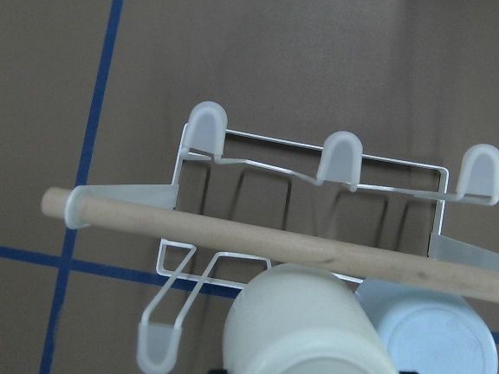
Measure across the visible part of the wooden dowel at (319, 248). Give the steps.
Actual size ~ 1.2 cm
Edge pixels: (316, 266), (321, 238)
Apparent size = sqrt((321 - 316)**2 + (266 - 238)**2) = 28 px
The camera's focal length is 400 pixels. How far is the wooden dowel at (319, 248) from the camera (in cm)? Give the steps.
Distance from the camera = focal length * actual size / apparent size = 400 * 1.2 / 28 = 17.1 cm
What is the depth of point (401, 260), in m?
0.177
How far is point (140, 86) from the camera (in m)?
0.358
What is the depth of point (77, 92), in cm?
35.9
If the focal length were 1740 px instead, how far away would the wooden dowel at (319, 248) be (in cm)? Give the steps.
Distance from the camera = focal length * actual size / apparent size = 1740 * 1.2 / 28 = 74.6 cm
